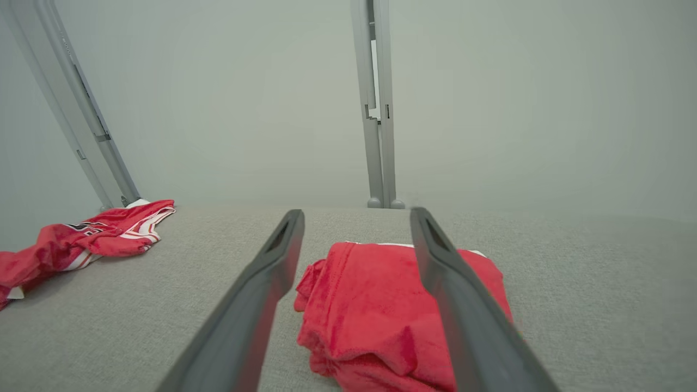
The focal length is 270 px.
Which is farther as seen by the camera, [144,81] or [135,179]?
[135,179]

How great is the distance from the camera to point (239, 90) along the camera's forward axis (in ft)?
2.478

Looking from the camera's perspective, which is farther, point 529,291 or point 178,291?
point 178,291

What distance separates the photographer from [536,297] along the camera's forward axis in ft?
0.829

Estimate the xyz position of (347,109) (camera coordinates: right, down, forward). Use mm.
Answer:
(-1, -221, 690)

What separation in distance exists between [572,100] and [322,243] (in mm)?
581

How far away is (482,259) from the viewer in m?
0.264

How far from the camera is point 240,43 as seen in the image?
0.697 metres

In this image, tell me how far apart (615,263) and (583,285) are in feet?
0.202

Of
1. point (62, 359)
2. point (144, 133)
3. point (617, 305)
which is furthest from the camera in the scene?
point (144, 133)

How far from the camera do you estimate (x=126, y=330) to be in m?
0.278

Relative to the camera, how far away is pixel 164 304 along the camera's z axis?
11.96 inches

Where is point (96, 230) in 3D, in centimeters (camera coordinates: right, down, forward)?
(-42.5, 5.9, 44.0)

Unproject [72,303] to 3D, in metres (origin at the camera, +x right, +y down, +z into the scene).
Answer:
(-0.353, 0.138, 0.327)

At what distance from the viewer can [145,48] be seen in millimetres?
781

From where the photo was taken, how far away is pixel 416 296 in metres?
0.220

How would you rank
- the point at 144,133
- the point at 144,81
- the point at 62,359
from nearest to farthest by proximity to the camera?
1. the point at 62,359
2. the point at 144,81
3. the point at 144,133

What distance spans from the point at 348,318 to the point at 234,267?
0.699 feet

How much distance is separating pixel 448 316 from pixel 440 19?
2.094ft

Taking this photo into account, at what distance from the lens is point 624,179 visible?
0.566 metres

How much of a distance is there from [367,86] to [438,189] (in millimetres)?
316

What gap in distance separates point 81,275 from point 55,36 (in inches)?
37.73

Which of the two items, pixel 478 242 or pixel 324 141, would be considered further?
pixel 324 141
